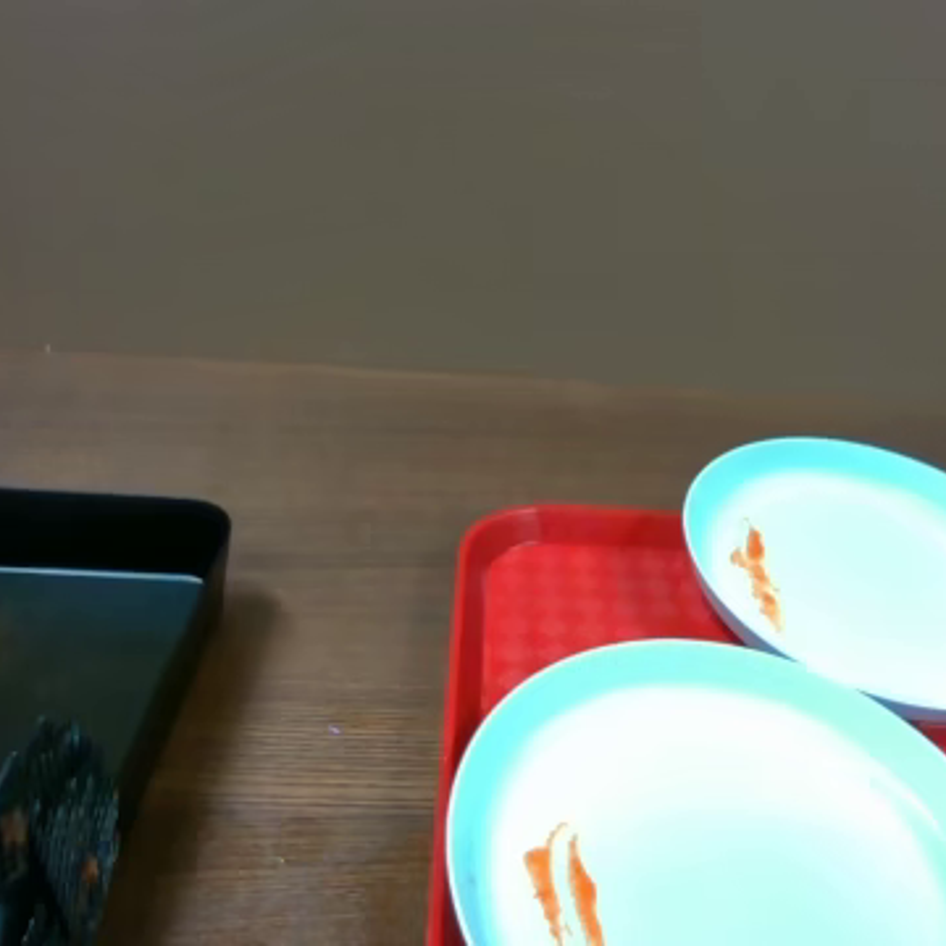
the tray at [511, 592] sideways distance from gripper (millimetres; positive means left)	12
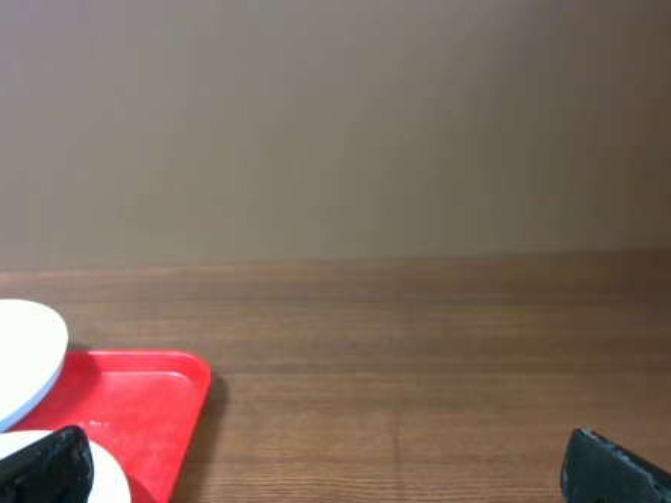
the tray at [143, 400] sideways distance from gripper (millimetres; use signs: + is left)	147
